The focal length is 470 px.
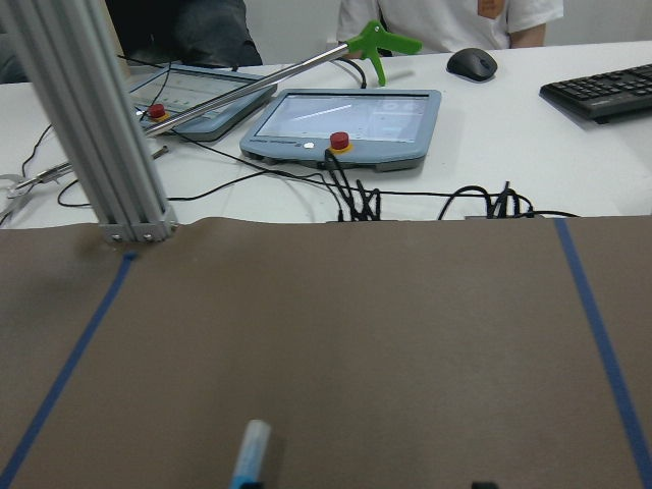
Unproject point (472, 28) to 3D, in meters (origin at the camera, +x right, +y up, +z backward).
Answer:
(0.351, 0.517, -1.130)

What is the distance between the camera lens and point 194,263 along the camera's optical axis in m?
0.440

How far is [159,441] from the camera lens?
1.039 ft

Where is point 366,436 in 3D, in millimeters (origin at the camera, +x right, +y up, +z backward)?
(26, -126, -305)

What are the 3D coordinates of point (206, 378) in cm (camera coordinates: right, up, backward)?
(-8.9, -10.1, -34.9)

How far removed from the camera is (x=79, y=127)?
1.267 ft

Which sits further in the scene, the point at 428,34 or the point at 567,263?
the point at 428,34

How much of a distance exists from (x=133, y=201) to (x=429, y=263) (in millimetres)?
274

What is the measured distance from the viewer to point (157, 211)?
1.447 feet

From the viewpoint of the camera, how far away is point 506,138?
0.737 m

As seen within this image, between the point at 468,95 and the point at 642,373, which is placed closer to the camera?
the point at 642,373

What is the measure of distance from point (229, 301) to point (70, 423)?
144 mm

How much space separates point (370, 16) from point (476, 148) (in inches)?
24.96

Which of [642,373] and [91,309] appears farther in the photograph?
[91,309]

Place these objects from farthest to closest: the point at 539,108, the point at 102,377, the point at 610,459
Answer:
the point at 539,108, the point at 102,377, the point at 610,459

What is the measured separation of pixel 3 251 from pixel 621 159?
78.7cm

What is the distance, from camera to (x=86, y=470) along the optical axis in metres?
0.307

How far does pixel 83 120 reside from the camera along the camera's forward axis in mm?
382

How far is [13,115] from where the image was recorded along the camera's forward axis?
3.305 feet

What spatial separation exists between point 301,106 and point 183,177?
242 mm

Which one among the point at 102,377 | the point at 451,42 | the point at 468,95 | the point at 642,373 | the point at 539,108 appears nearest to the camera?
the point at 642,373

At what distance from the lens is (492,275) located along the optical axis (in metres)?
0.394

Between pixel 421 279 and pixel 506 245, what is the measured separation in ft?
0.288
